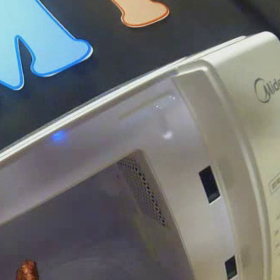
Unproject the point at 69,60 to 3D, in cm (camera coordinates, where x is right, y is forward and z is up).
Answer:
(-13.3, 55.6, 19.5)

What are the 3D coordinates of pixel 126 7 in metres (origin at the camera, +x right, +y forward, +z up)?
(0.005, 0.625, 0.378)

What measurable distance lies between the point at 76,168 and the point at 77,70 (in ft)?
1.603

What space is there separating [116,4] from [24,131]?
430mm

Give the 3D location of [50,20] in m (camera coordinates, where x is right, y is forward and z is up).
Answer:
(-0.166, 0.550, 0.313)

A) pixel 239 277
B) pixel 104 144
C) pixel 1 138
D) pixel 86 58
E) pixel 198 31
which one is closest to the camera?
pixel 104 144

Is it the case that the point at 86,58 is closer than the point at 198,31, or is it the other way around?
the point at 86,58

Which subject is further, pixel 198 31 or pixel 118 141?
pixel 198 31

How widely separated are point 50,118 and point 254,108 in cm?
46.7

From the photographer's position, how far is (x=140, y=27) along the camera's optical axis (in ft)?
2.059

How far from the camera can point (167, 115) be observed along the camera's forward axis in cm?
13.1

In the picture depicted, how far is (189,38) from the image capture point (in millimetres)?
670

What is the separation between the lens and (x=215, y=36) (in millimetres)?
699

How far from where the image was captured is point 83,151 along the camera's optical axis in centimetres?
11.7

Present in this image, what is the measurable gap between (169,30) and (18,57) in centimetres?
37.5

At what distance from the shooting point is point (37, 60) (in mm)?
531

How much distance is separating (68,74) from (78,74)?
0.069 ft

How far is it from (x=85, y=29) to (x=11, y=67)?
19.7cm

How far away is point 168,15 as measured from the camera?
66.3 centimetres

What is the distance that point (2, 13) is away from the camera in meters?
0.512

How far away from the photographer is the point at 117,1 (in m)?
0.619

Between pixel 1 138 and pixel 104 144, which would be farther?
pixel 1 138

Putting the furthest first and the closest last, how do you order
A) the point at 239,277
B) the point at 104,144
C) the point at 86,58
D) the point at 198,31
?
the point at 198,31, the point at 86,58, the point at 239,277, the point at 104,144
